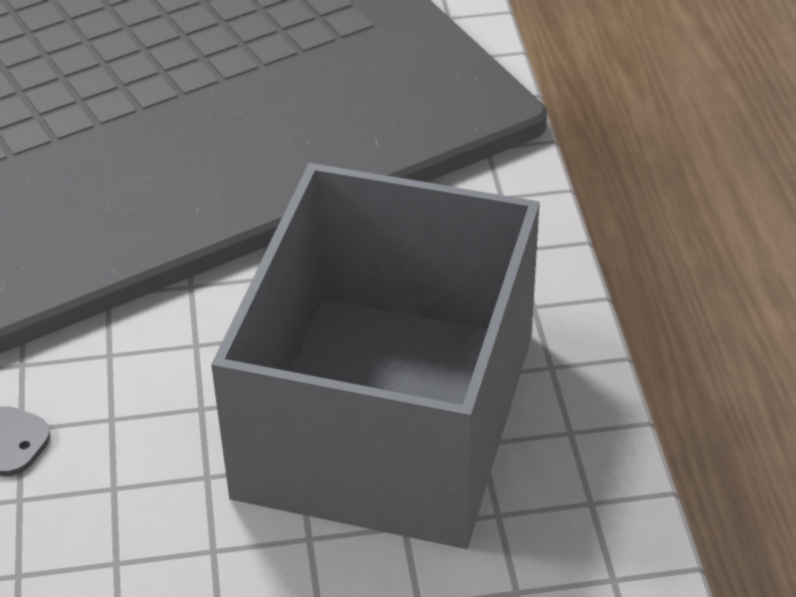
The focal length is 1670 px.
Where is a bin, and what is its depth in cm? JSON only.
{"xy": [383, 324], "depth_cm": 61.6}
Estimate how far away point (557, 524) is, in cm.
55.2
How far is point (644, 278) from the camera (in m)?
1.568
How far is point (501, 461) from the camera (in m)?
0.572
